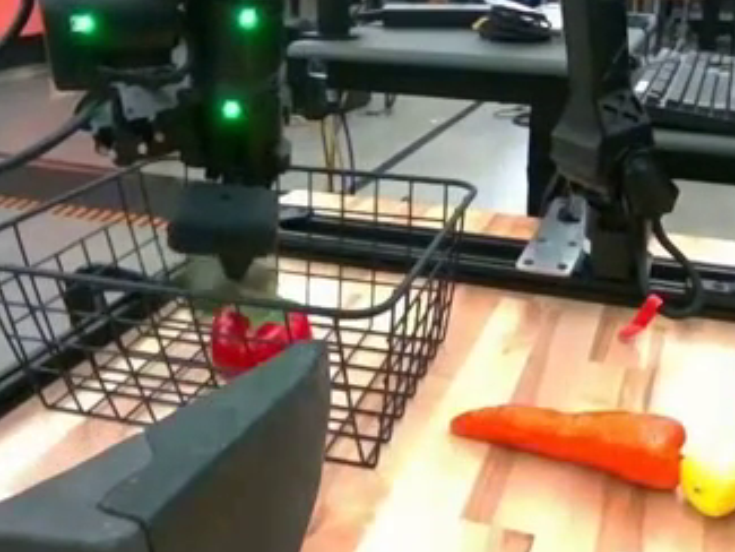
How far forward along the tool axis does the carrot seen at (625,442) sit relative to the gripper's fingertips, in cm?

approx. 26 cm

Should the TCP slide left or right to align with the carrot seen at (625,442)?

right

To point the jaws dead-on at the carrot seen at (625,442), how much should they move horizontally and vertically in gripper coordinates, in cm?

right by 8 cm, down by 20 cm

